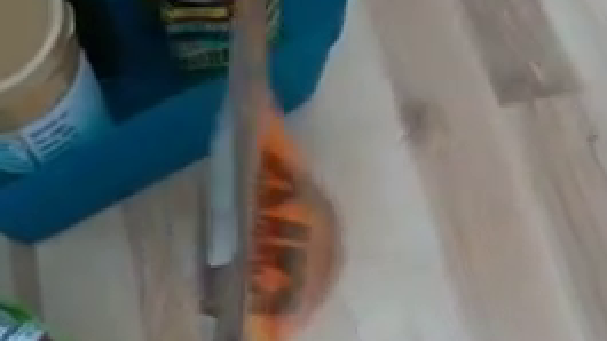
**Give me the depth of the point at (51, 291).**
about 12.7 inches

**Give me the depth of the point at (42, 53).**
about 9.6 inches

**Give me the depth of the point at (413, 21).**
about 15.1 inches

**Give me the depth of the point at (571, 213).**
about 13.4 inches

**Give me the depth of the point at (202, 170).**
about 13.8 inches

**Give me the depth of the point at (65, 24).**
about 9.8 inches

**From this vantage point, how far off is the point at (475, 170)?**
about 13.8 inches

